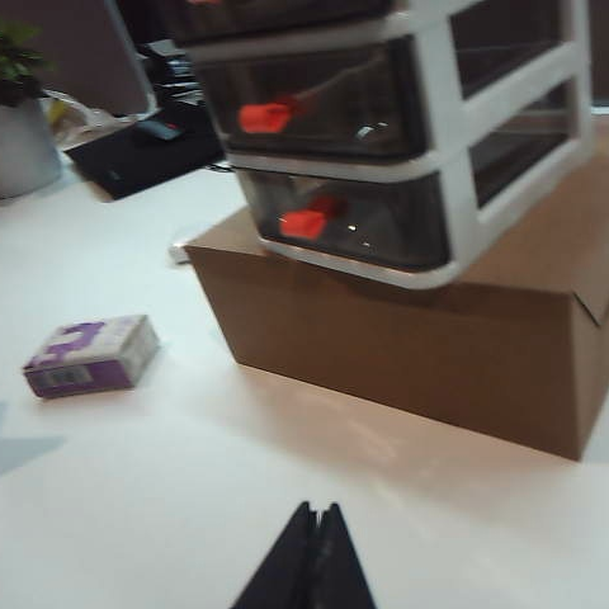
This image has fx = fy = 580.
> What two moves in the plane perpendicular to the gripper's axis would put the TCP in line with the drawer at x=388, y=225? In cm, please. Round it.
Right 1 centimeter / down 2 centimeters.
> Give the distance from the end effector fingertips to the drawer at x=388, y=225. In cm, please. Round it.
17 centimeters.
